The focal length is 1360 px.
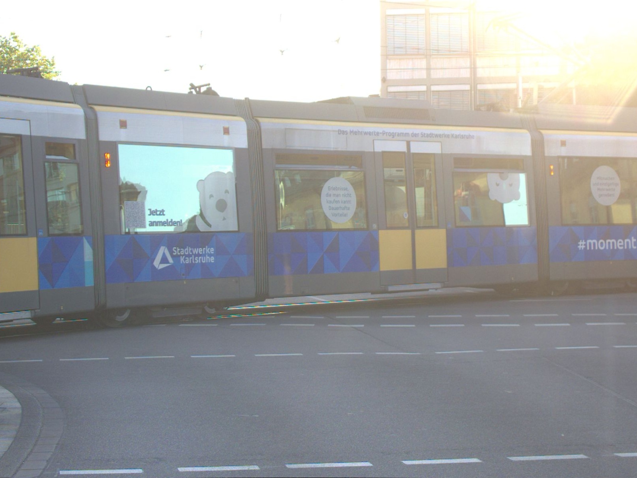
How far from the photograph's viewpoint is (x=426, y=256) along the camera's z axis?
2246 centimetres

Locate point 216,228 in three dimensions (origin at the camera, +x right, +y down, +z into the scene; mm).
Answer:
(-1467, -144, 19677)

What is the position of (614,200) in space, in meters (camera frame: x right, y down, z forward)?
(5.45, -0.71, 25.22)

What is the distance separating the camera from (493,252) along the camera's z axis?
77.2 ft

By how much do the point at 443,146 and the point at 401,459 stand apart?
14467 millimetres

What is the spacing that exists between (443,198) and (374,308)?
2193 mm

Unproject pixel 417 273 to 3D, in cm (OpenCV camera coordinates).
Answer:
(163, 57, 2235)

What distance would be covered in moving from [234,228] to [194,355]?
16.8 ft

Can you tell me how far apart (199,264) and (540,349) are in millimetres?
5581

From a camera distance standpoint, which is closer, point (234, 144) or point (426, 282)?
point (234, 144)

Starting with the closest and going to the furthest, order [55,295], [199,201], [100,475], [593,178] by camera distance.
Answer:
[100,475] < [55,295] < [199,201] < [593,178]

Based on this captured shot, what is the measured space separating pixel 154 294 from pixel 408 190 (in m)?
5.39

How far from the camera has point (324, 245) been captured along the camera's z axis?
21069mm

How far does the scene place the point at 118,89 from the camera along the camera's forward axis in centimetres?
1869

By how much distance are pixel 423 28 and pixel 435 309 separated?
34.2 meters

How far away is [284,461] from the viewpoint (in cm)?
861

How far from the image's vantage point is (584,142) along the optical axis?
81.9ft

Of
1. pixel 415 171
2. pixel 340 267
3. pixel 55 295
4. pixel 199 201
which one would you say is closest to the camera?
pixel 55 295

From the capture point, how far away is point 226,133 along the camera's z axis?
19.9 metres

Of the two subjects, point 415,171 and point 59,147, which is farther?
point 415,171

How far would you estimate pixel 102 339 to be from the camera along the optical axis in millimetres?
17031

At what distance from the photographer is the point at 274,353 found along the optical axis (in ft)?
50.8

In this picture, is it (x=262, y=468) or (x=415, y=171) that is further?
(x=415, y=171)
